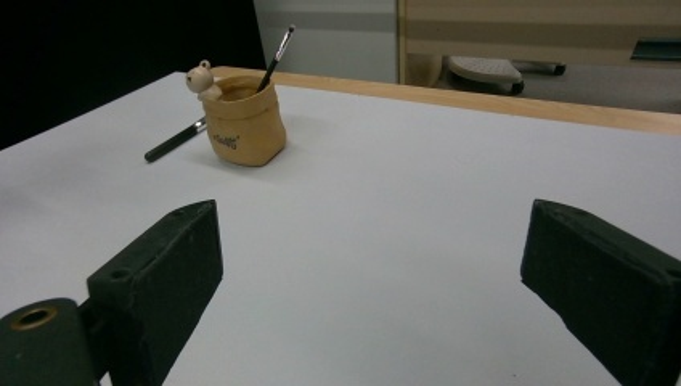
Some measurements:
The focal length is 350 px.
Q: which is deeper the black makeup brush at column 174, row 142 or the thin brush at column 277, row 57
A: the black makeup brush
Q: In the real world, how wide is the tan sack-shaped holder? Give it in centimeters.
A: 7.7 centimetres
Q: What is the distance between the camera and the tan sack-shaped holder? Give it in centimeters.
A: 34.3 centimetres
